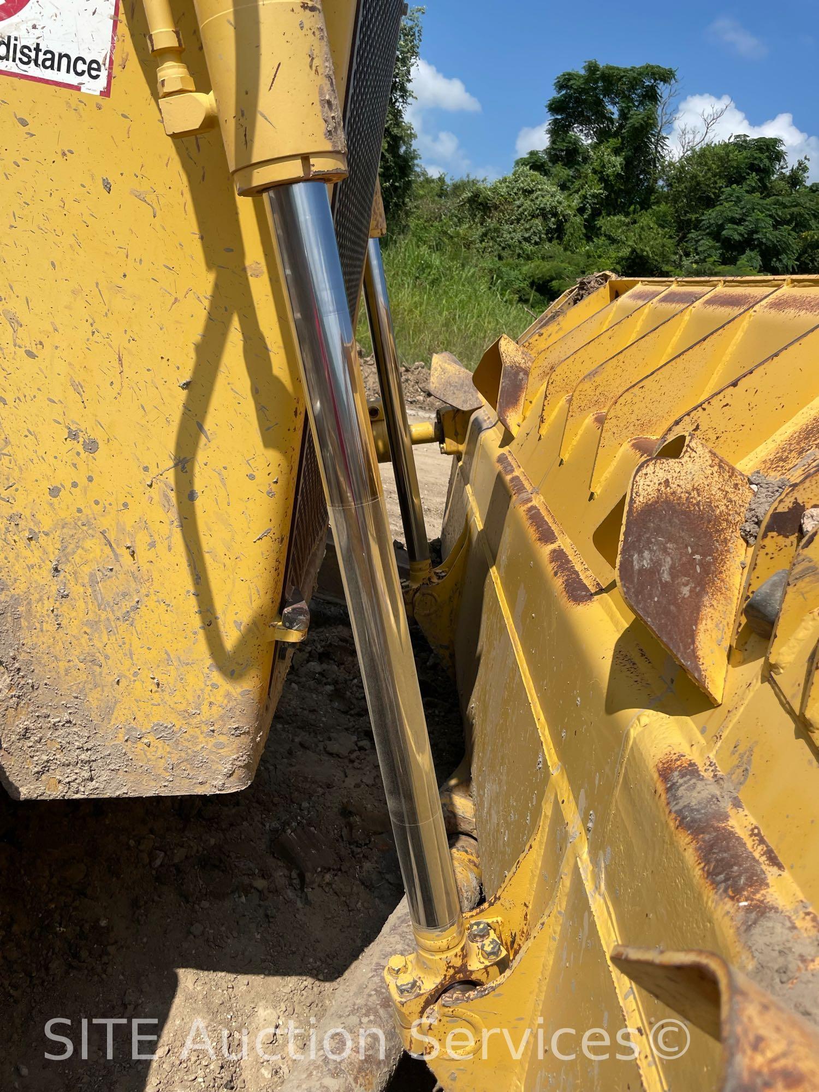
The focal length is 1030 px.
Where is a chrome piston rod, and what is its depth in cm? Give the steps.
Position in the image: (363, 552)
Endpoints: (292, 187), (440, 945)
Size in pixels = sqrt((440 - 292)^2 + (945 - 187)^2) = 772 px
Physical size ≈ 95.0 cm
Distance = focal length * physical size / size in pixels = 1030 * 95.0 / 772 = 126.7 cm
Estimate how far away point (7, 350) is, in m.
1.331
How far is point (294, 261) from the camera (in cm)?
120.5
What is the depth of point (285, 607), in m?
1.423
